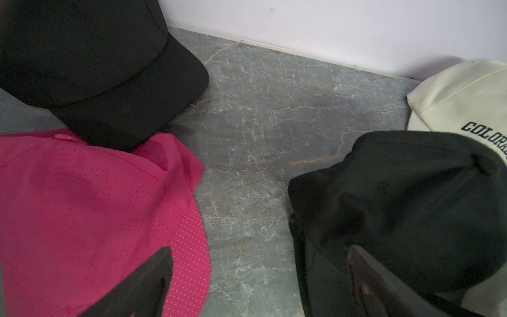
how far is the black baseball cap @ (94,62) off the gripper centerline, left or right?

left: 18 centimeters

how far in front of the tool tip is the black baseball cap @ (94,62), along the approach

16 centimeters

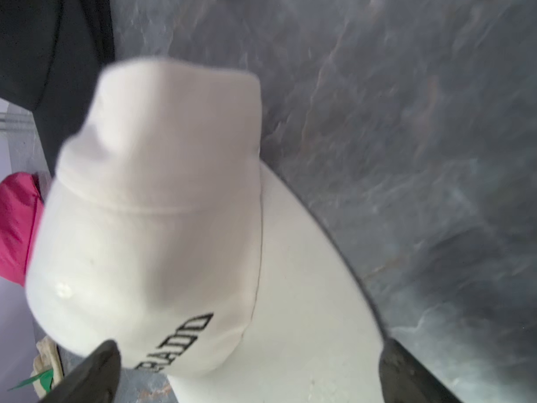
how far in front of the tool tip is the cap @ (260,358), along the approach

4 centimeters

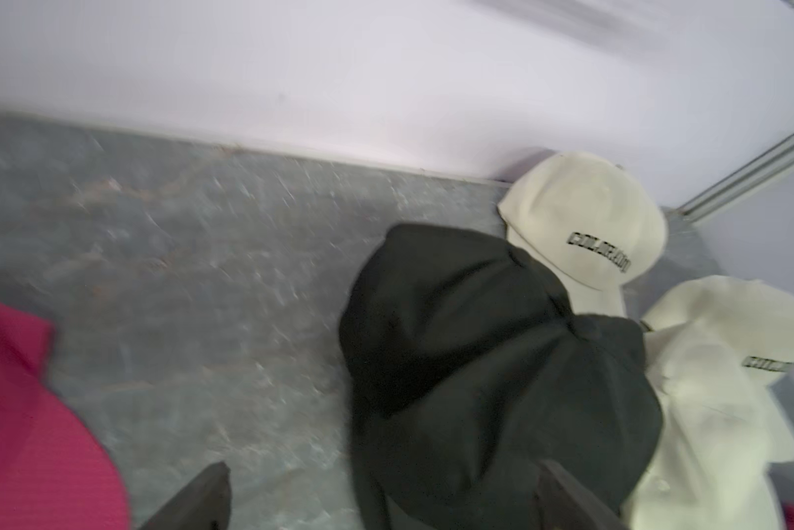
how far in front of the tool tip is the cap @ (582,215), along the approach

31 centimeters

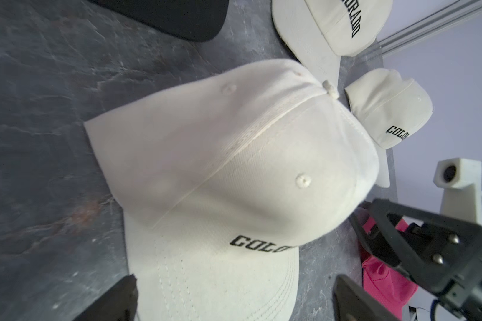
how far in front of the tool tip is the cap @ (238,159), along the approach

3 centimeters

